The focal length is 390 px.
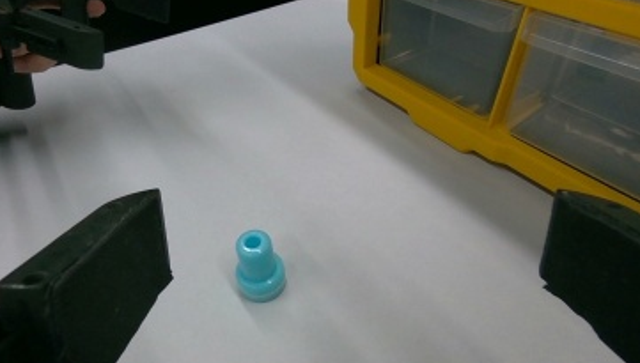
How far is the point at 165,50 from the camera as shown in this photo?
43.2cm

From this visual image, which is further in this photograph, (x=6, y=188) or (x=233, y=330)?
(x=6, y=188)

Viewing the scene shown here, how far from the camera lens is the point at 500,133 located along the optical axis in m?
0.262

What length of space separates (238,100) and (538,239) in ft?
0.861

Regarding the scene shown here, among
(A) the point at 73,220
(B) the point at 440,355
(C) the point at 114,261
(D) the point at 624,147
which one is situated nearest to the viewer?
(C) the point at 114,261

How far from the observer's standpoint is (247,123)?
1.066 ft

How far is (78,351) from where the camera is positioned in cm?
6.1

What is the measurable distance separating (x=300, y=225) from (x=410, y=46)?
6.63 inches

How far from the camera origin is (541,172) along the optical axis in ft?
0.799

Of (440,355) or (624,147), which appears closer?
(440,355)

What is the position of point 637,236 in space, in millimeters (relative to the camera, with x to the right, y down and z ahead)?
(58, 10, 70)

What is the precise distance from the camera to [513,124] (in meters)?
0.256

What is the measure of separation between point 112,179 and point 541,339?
0.931 feet

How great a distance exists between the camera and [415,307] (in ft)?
0.653

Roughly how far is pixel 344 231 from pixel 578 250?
0.161 m

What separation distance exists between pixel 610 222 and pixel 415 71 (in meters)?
0.252

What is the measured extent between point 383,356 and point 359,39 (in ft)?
0.812

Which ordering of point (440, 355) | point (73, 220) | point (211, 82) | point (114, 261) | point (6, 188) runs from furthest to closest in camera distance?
1. point (211, 82)
2. point (6, 188)
3. point (73, 220)
4. point (440, 355)
5. point (114, 261)

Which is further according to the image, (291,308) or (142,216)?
(291,308)

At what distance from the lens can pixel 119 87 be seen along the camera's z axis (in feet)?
1.226

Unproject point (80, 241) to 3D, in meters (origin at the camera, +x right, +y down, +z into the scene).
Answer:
(-0.042, 0.011, 0.067)

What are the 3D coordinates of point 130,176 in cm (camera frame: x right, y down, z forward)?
(-13.9, -0.4, 28.0)

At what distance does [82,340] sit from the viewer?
0.062m
